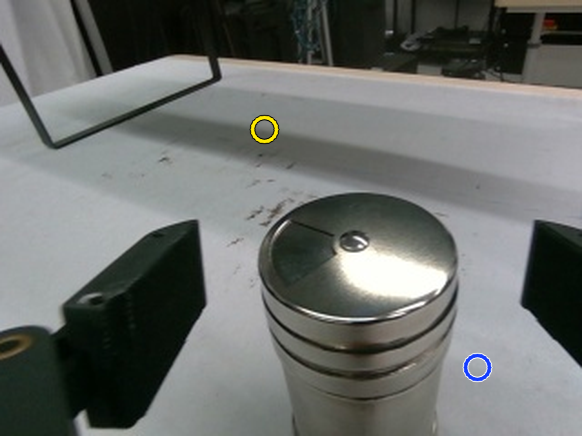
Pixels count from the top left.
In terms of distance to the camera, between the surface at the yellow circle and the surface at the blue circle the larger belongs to the surface at the yellow circle.
